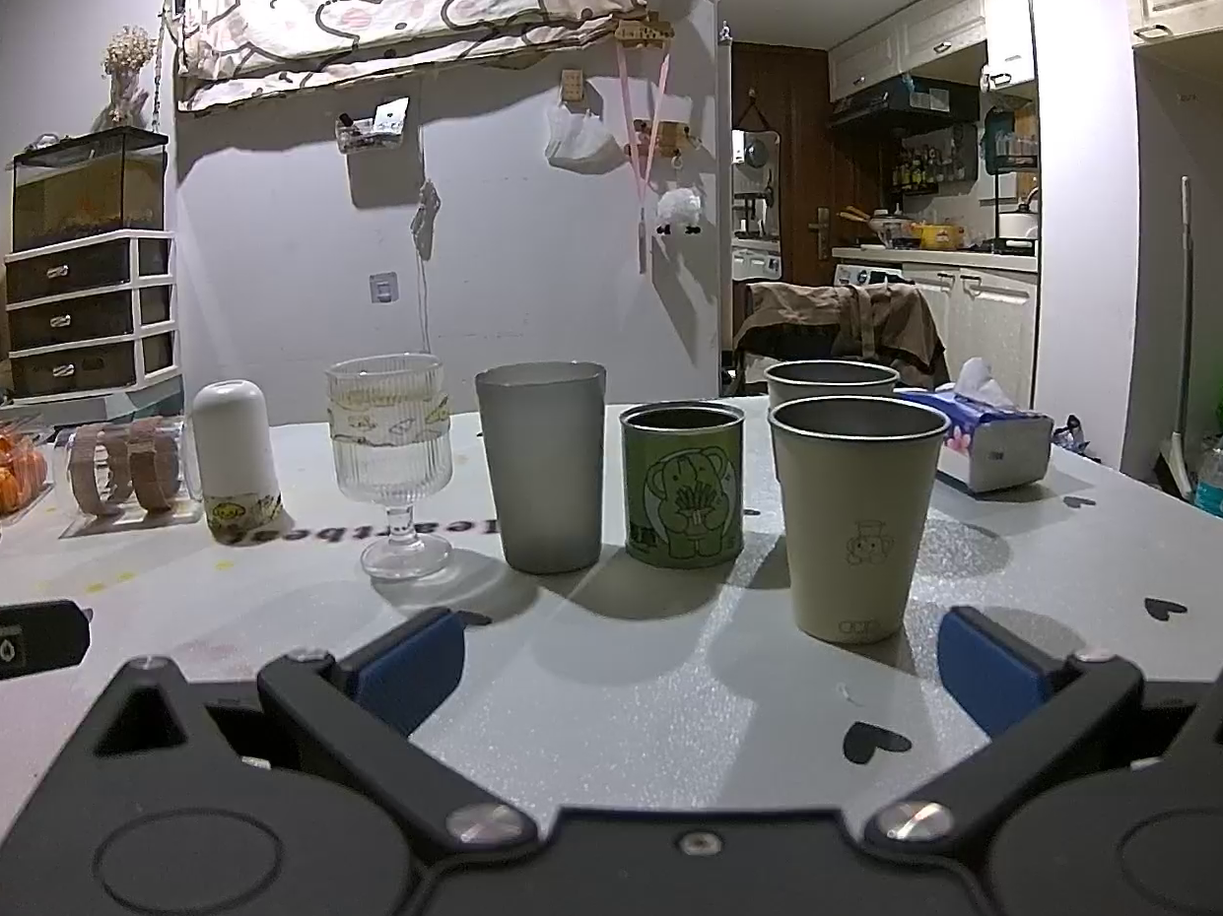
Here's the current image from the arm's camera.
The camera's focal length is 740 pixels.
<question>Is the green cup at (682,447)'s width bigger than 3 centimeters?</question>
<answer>Yes.</answer>
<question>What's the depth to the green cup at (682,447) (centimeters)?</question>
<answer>Approximately 40.0 centimeters.</answer>
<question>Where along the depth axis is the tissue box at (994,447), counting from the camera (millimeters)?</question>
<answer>Approximately 511 millimeters.</answer>
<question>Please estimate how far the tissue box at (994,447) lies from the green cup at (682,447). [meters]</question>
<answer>Approximately 0.251 meters.</answer>
